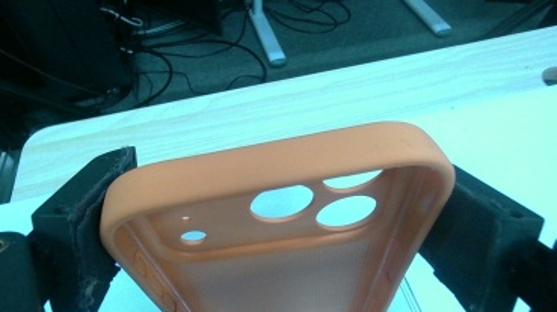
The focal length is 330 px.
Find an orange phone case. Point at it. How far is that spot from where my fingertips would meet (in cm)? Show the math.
Where the fingertips would meet: at (265, 168), depth ≈ 11.4 cm
Orange phone case: at (233, 264), depth ≈ 9.2 cm
Ahead = object depth − fingertip depth = 9.2 − 11.4 = -2.2 cm
Right of the fingertips ≈ -1.1 cm
Down from the fingertips ≈ 2.6 cm
Distance = √(ahead² + right² + down²) = √((-2.2)² + (-1.1)² + 2.6²) = 3.6 cm
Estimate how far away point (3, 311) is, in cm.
4.9
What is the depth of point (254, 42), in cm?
147.0
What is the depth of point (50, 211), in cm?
6.6
